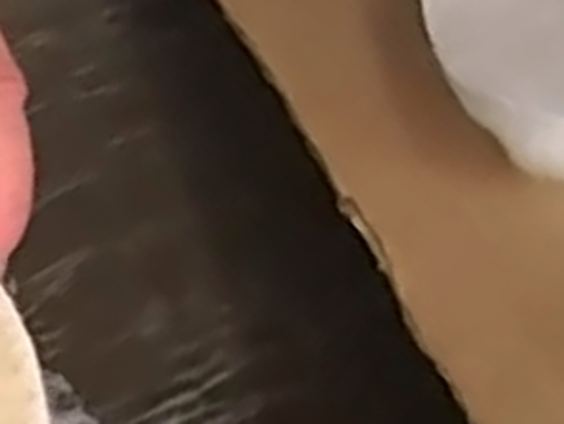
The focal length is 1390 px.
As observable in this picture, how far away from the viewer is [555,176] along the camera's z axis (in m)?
0.349

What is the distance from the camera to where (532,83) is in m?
0.354

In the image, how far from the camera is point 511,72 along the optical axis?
0.360m

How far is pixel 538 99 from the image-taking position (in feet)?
1.140

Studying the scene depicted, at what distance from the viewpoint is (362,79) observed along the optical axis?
403 mm

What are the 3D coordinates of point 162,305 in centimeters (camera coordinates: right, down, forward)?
(-3.4, 2.7, 41.0)

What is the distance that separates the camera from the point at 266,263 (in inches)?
16.34

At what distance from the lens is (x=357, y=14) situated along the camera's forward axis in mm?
430

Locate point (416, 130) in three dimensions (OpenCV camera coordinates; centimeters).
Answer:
(3.7, -2.3, 38.3)

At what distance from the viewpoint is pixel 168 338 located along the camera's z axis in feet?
1.308

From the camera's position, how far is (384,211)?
352 mm
